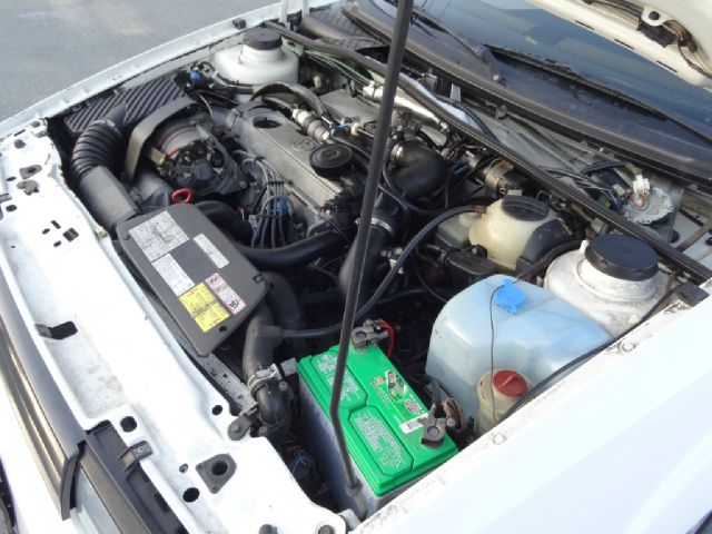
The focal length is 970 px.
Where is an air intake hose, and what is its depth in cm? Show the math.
Position in the image: (385, 226)
Opposite edges: (345, 297), (427, 148)
Apparent size = sqrt((427 - 345)^2 + (297 - 148)^2) = 170 px
Physical size ≈ 31.3 cm
Depth = focal length * physical size / apparent size = 970 * 31.3 / 170 = 178.6 cm
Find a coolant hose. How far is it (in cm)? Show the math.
Position in the image: (263, 366)
Opposite edges: (257, 306), (272, 426)
Apparent size = sqrt((272 - 257)^2 + (426 - 306)^2) = 121 px
Physical size ≈ 18.2 cm
Depth = focal length * physical size / apparent size = 970 * 18.2 / 121 = 145.9 cm
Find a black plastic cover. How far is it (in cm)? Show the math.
Position in the image: (194, 273)
Opposite edges: (142, 216), (239, 324)
Apparent size = sqrt((239 - 142)^2 + (324 - 216)^2) = 145 px
Physical size ≈ 23.6 cm
Depth = focal length * physical size / apparent size = 970 * 23.6 / 145 = 157.9 cm
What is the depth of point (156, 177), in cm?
191.8
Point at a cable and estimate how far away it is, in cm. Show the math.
Position in the image: (386, 279)
Opposite edges: (284, 337), (475, 206)
Apparent size = sqrt((475 - 284)^2 + (337 - 206)^2) = 232 px
Physical size ≈ 38.0 cm
Depth = focal length * physical size / apparent size = 970 * 38.0 / 232 = 158.9 cm
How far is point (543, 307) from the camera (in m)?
1.467
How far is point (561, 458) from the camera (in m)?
1.270
